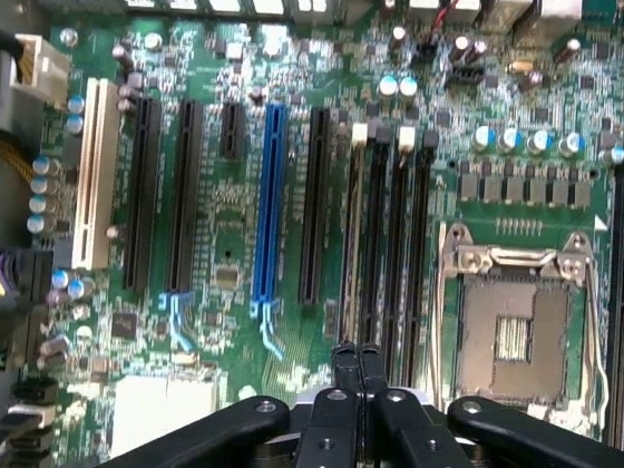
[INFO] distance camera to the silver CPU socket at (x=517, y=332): 19.8cm
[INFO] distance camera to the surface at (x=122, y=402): 19.8cm
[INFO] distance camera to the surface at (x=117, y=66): 21.3cm
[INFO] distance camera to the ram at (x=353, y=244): 20.2cm
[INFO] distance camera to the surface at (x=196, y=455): 8.4cm
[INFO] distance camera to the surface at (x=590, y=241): 19.9cm
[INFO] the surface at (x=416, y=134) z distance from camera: 20.4cm
